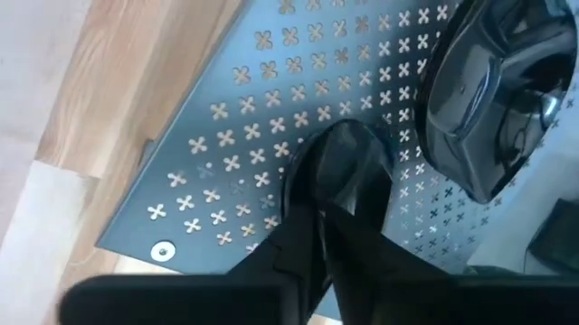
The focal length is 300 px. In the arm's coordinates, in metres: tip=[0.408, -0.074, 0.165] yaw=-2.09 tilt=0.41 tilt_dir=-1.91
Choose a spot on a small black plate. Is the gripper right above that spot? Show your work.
Small black plate: pixel (339, 167)
Spot straight below the gripper: (298, 194)
Offset right in the picture ≈ 0.013 m
Offset up in the picture ≈ 0.013 m
Picture right, in the arm's axes = (cos(yaw), sin(yaw)) = (cos(-2.09), sin(-2.09)) = (-0.496, -0.868)
Picture up, in the arm's axes = (-sin(yaw), cos(yaw)) = (0.868, -0.496)
Move = offset right * picture right + offset up * picture up = 0.013 * (-0.496, -0.868) + 0.013 * (0.868, -0.496) = (0.005, -0.018) m
New position = tip + move = (0.408, -0.074) + (0.005, -0.018) = (0.413, -0.092) m
Distance to move = sqrt(0.005^2 + (-0.018)^2) = 0.019 m
Lined up (within 0.02 m)? 0.019 < 0.02, so yes
